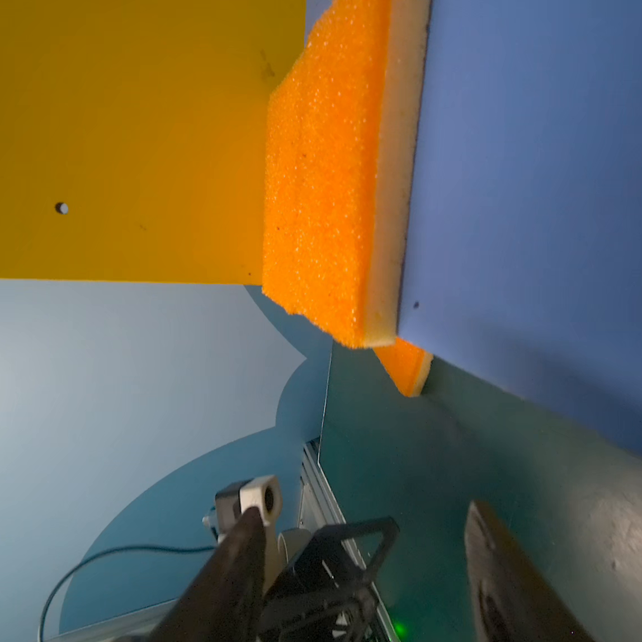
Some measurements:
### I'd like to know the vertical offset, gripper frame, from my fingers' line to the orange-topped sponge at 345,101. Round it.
3 inches up.

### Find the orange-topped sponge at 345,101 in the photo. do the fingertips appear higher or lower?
Lower.

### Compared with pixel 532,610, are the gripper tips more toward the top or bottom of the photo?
Top.

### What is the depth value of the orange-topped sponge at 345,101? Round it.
5 inches.

